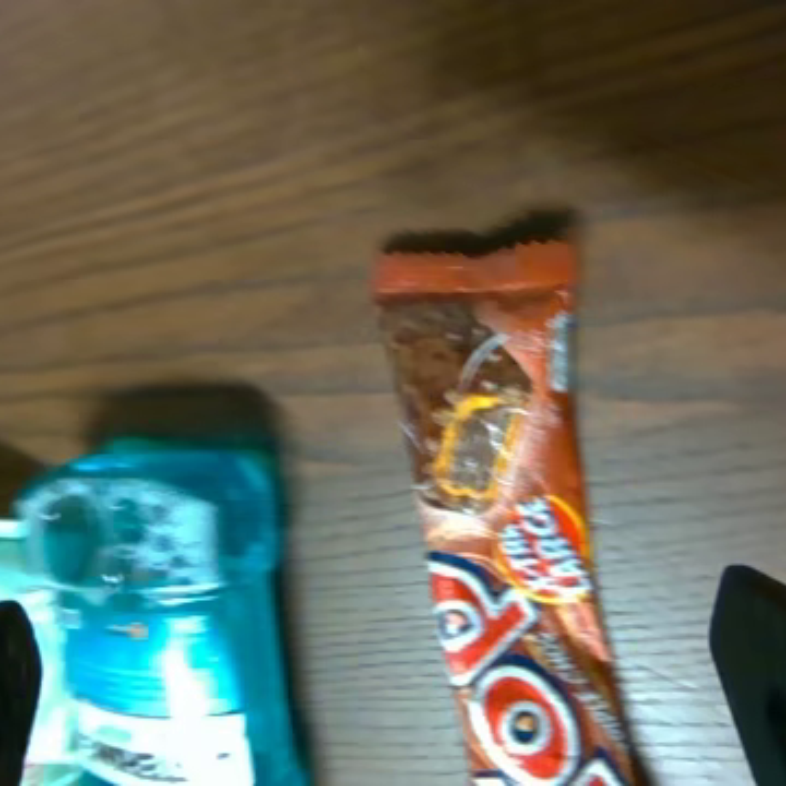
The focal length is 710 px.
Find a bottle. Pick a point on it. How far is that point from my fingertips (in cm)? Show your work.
Where the fingertips would meet: pixel (350, 650), depth ≈ 9.5 cm
Bottle: pixel (151, 516), depth ≈ 18.9 cm
Ahead = object depth - fingertip depth = 18.9 - 9.5 = 9.4 cm
Right of the fingertips ≈ -5.3 cm
Down from the fingertips ≈ -0.1 cm
Distance = √(ahead² + right² + down²) = √(9.4² + (-5.3)² + (-0.1)²) = 10.8 cm
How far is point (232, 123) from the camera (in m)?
0.197
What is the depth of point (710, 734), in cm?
18.1
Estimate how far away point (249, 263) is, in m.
0.203
